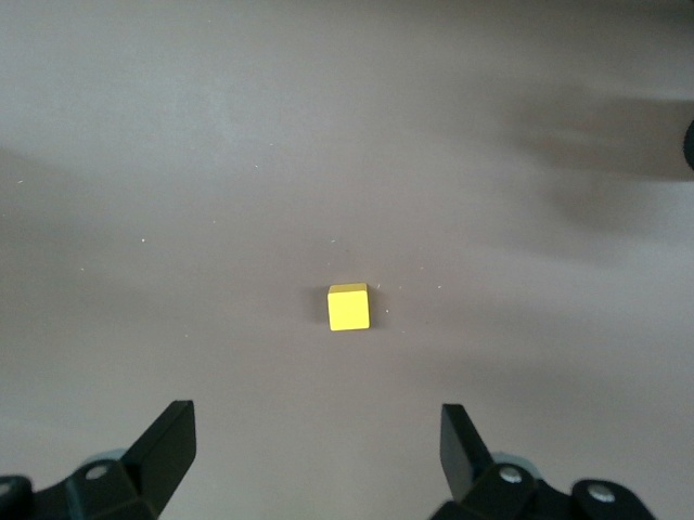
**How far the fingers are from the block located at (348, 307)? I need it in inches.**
14.3 inches.

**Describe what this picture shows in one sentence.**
A small yellow cube sits on a plain grey surface, with two black gripper fingers reaching in from the bottom corners and part of a dark object at the right edge.

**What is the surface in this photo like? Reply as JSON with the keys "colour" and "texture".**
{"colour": "grey", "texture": "smooth with a few small specks"}

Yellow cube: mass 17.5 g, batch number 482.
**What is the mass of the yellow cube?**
The yellow cube has a mass of 17.5 g.

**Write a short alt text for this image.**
Yellow cube in front of a black gripper

